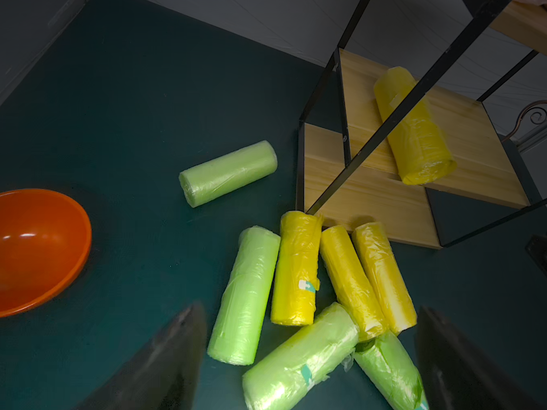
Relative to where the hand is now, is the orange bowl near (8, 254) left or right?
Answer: Left
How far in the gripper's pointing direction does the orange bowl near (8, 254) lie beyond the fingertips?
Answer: Approximately 5.6 in
